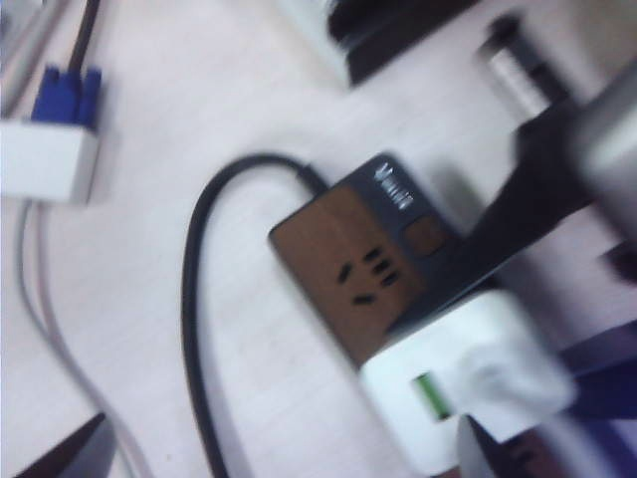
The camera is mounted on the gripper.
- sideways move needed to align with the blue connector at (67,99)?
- Left: 13.0 centimetres
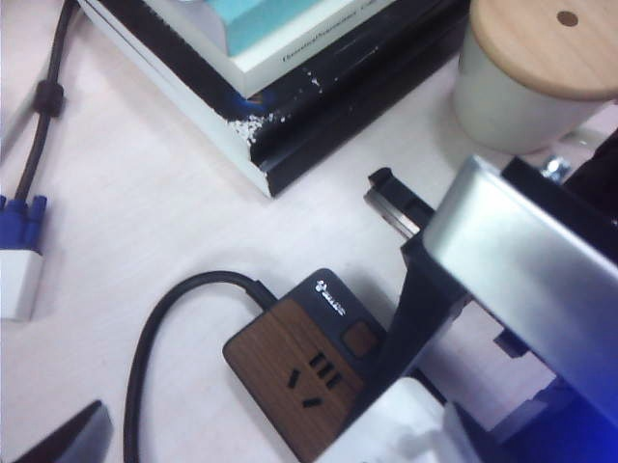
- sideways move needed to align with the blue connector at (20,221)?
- Left: 16.6 centimetres
